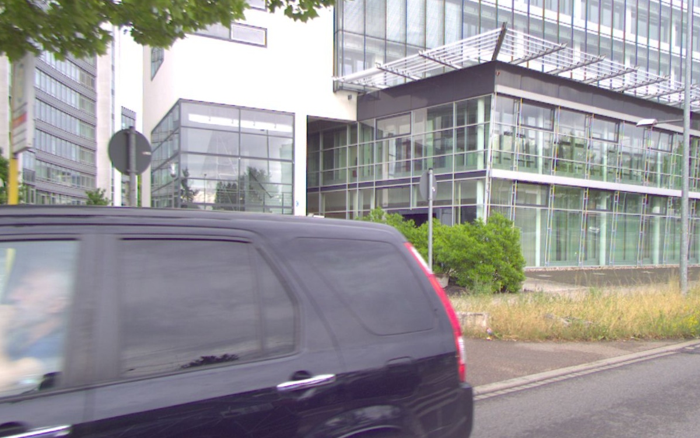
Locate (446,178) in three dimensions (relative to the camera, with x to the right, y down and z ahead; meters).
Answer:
(4.56, -1.82, 27.14)

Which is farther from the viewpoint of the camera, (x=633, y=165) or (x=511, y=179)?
(x=633, y=165)

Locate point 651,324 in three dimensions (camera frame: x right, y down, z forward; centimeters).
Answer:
(579, 194, 1082)

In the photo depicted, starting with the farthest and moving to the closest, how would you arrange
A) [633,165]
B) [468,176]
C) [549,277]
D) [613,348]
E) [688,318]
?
1. [633,165]
2. [468,176]
3. [549,277]
4. [688,318]
5. [613,348]

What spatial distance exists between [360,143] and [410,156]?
13.1 feet

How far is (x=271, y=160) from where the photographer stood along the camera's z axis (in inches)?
1274

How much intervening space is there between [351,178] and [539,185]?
483 inches

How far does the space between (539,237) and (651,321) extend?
17.5 m

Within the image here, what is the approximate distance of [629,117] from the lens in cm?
3006

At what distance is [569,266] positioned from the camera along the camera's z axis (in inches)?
1096

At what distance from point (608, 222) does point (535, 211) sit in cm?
528

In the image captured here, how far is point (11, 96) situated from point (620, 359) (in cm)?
882

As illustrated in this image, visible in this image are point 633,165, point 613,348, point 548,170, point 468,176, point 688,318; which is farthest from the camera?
point 633,165

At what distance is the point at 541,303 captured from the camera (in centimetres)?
1230

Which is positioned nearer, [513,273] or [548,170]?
[513,273]

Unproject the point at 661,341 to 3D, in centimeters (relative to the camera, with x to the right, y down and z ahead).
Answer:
(553, 209, 994)

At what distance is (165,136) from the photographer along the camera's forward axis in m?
30.8

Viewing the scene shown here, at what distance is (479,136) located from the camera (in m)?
26.2

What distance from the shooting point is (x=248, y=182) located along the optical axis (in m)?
34.3

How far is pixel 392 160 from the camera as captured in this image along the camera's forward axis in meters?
29.8

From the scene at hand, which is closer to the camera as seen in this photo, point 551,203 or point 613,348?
point 613,348

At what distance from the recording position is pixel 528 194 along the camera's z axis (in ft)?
94.9

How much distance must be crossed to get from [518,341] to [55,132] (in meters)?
77.5
